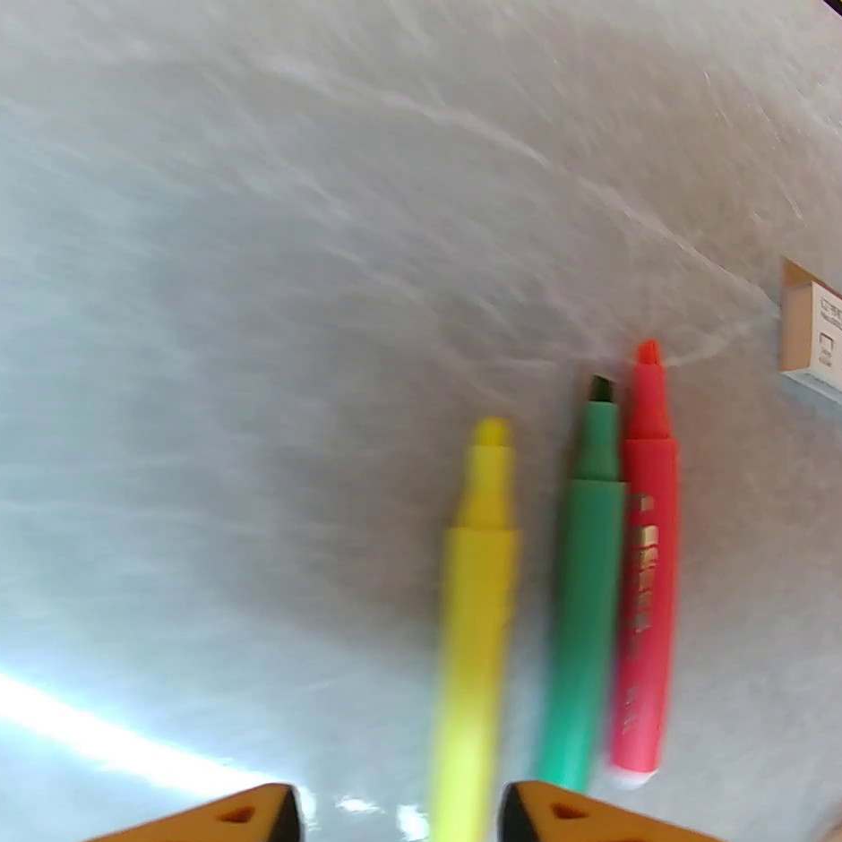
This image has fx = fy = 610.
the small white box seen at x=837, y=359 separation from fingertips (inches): 6.9
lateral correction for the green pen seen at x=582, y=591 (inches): right by 1.8
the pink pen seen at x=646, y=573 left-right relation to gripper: right
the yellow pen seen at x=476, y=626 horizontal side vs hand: right
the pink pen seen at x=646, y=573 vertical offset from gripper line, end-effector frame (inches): up by 0.1
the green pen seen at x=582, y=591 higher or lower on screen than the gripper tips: higher
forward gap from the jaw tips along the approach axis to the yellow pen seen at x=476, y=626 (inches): 1.9
